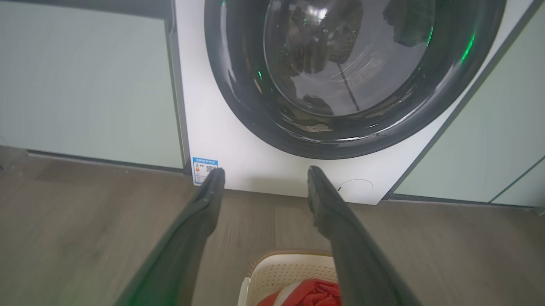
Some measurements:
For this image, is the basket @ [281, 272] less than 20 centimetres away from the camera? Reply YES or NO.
NO
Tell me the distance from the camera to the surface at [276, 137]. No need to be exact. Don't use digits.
forty-seven centimetres
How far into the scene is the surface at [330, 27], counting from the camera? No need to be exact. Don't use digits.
thirty-eight centimetres
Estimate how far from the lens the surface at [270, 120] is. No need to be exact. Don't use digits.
forty-five centimetres
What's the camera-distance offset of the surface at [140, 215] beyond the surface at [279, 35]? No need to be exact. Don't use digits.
eighteen centimetres
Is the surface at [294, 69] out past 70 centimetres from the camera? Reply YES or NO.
NO
